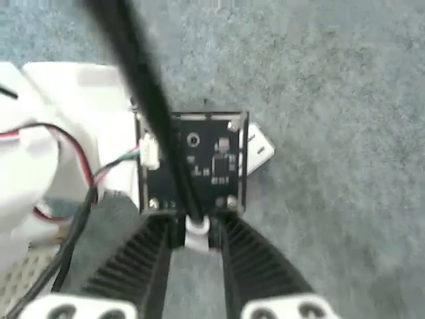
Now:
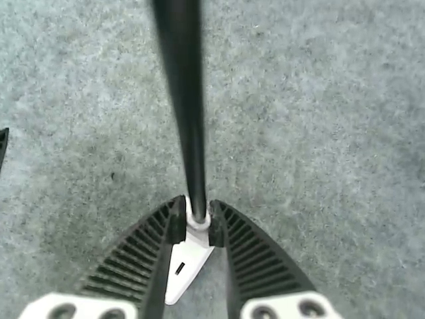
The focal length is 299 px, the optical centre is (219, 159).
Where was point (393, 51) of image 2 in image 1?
[415, 73]
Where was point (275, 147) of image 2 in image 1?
[318, 114]
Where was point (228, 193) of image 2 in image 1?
[278, 136]
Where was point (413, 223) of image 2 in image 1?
[388, 188]
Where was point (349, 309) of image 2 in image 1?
[332, 227]
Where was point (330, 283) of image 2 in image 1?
[326, 209]
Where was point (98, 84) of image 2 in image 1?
[209, 32]
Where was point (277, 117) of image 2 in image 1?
[326, 95]
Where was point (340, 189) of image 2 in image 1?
[351, 153]
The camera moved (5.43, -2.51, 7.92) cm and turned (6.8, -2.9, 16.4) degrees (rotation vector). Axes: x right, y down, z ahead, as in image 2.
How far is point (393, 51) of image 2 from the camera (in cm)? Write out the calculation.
In image 1: (415, 73)
Lens distortion: small
Corrected for the turn = (415, 73) rotated by (-6.8, 2.9, -16.4) degrees = (402, 55)
Shift in x = 402 - 393 = 9 px, too small to triangulate
Depth ~ 18.2 cm
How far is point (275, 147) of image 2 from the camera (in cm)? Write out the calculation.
In image 1: (318, 114)
Lens distortion: small
Corrected for the turn = (318, 114) rotated by (-6.8, 2.9, -16.4) degrees = (321, 121)
Shift in x = 321 - 275 = 46 px
Pixels from centre = 321 - 219 = 102 px
Depth = (focal length * move right - pixels from centre * move ahead) / shift = (299 * 5.43 - 102 * 7.92) / 46 = (1623.57 - 807.84) / 46 = 815.73 / 46 = 17.7 cm
